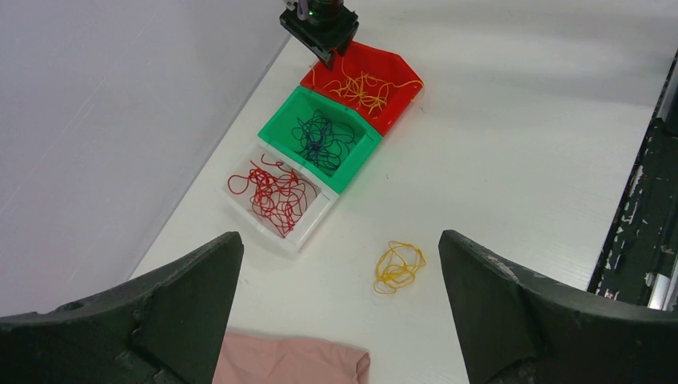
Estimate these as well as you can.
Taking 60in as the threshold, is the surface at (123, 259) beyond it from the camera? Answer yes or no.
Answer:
no
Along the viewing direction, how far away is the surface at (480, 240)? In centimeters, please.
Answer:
48.1cm
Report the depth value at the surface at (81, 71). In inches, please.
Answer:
21.1in
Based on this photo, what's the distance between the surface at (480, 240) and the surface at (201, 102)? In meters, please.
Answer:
0.598m
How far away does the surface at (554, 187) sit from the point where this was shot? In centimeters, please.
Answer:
47.4cm
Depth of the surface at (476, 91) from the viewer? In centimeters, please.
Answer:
57.7cm
